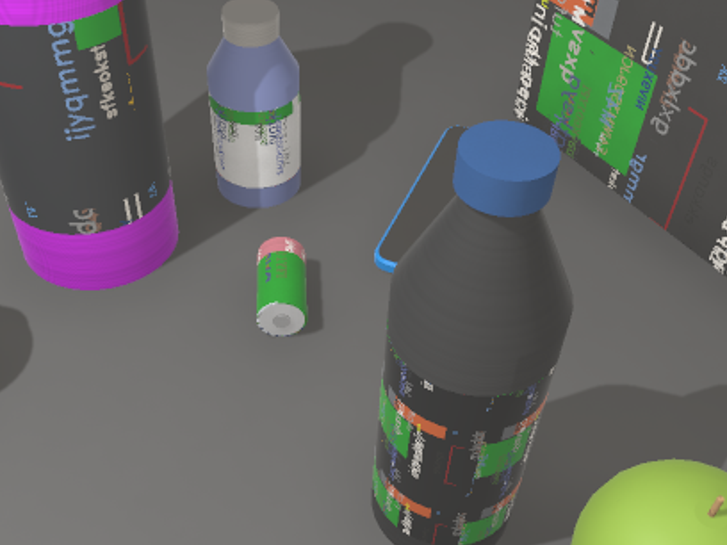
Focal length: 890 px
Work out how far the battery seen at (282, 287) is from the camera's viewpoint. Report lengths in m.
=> Roughly 0.455 meters
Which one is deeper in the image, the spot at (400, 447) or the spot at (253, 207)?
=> The spot at (253, 207)
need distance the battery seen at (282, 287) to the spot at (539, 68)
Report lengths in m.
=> Roughly 0.244 meters
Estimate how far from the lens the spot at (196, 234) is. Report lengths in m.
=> Roughly 0.521 meters
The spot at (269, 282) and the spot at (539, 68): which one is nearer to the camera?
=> The spot at (269, 282)
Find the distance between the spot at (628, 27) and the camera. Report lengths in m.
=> Roughly 0.512 meters
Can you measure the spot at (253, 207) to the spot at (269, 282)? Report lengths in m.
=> Roughly 0.094 meters
